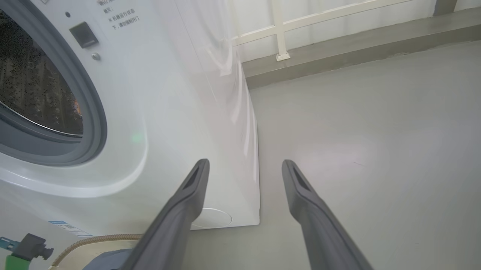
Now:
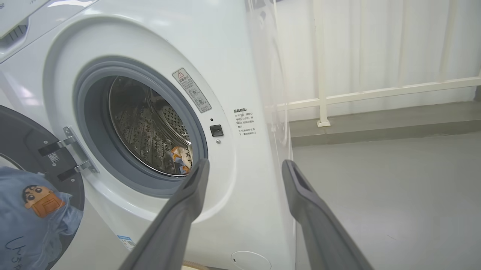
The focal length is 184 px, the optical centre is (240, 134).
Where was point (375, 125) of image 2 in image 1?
[336, 51]
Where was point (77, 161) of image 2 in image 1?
out of view
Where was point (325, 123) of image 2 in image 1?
[285, 55]
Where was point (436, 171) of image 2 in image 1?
[399, 90]
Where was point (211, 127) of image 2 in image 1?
[73, 31]
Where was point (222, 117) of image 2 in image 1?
[81, 5]
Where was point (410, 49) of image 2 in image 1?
out of view
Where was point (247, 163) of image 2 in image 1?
[147, 84]
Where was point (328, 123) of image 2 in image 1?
[288, 55]
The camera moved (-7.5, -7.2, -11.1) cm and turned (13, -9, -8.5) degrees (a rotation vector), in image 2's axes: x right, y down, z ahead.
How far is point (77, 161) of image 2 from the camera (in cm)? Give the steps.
Match in image 1: out of view, so can't triangulate
Depth by eye: about 46.7 cm
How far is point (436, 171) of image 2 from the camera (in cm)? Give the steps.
Match in image 1: (399, 90)
Lens distortion: too large to triangulate
Depth by eye: about 67.1 cm
